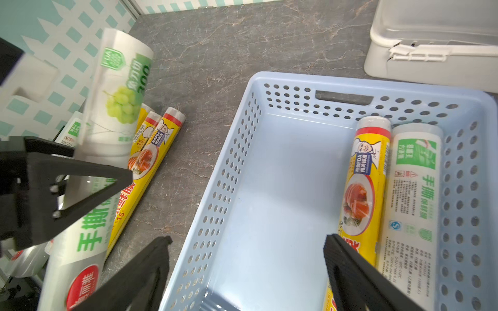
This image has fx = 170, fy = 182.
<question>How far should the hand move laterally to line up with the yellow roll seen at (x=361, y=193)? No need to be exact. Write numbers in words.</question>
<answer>fourteen centimetres to the right</answer>
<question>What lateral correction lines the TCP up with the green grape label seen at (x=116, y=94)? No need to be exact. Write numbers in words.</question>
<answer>twelve centimetres to the left</answer>
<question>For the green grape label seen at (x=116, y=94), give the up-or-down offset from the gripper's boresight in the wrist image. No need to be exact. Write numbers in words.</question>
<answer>six centimetres up</answer>
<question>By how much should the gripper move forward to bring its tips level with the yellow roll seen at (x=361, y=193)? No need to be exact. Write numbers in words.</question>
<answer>ten centimetres</answer>
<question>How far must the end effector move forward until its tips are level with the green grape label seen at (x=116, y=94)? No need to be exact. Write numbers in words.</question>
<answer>ten centimetres</answer>
